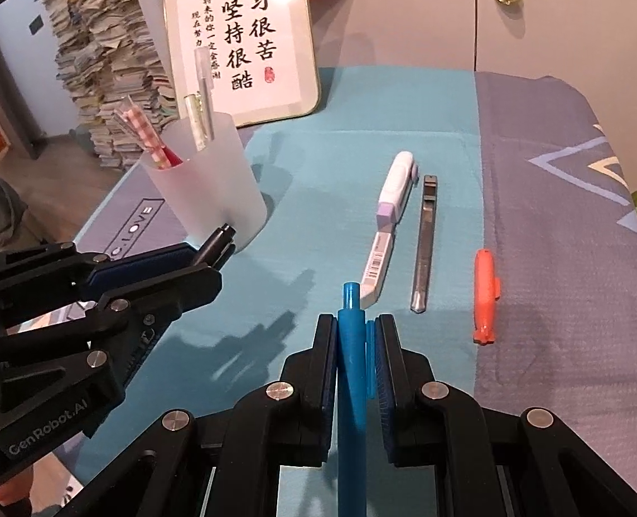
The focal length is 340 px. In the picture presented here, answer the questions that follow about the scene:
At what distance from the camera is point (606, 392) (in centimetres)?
14.3

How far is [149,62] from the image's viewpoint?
0.881 meters

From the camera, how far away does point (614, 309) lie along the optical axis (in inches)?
6.77

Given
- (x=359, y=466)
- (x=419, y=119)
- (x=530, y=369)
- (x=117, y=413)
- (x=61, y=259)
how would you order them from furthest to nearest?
(x=419, y=119) → (x=117, y=413) → (x=530, y=369) → (x=61, y=259) → (x=359, y=466)

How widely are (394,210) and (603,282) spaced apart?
0.171 metres

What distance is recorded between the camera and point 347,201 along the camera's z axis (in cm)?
28.8

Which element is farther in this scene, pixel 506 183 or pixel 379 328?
pixel 506 183

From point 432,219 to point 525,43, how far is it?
509mm

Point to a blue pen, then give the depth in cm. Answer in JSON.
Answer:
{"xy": [352, 374], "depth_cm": 11.2}

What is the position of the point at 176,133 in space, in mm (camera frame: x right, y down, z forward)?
(-119, -99, 253)

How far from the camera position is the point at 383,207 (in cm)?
24.6

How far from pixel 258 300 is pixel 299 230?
0.068 meters

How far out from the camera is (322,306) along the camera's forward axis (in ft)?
0.763

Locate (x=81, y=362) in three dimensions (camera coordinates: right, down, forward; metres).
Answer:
(-0.071, 0.032, 0.081)

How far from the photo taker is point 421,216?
10.04 inches

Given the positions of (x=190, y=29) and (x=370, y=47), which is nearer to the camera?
(x=190, y=29)

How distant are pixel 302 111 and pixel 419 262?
25.3 centimetres

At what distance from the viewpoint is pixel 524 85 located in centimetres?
36.0
